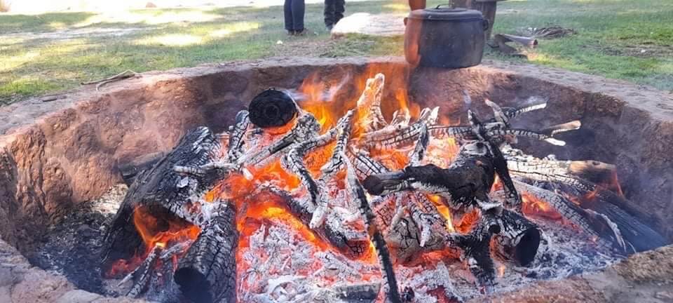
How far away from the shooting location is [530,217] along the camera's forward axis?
2570 mm

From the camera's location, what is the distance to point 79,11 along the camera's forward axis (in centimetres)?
1296

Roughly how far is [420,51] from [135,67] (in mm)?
3035

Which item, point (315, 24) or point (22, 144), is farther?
point (315, 24)

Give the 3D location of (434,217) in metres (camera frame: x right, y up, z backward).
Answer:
(0.44, -0.30, -2.13)

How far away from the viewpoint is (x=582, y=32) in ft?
21.9

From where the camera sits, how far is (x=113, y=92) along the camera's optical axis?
9.91ft

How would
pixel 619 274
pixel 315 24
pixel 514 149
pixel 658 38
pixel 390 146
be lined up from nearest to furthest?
pixel 619 274 < pixel 390 146 < pixel 514 149 < pixel 658 38 < pixel 315 24

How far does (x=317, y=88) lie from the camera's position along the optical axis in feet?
12.0

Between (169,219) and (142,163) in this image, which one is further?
(142,163)

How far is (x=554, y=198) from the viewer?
8.02ft

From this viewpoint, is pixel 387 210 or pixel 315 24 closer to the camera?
pixel 387 210

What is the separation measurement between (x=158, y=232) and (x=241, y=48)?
4.27m

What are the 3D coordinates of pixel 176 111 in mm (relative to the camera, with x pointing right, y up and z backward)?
(-1156, 291, -3398)

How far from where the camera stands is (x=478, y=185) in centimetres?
223

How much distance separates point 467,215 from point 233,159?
49.2 inches

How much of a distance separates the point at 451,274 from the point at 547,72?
1973 mm

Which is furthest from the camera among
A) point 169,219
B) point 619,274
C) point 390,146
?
point 390,146

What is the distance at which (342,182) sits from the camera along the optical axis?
8.15ft

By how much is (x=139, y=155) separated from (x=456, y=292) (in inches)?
91.0

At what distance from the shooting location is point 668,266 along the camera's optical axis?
4.50 feet

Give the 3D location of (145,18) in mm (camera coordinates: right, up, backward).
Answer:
(-4488, 3121, -11062)

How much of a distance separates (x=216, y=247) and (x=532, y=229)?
1.37 meters
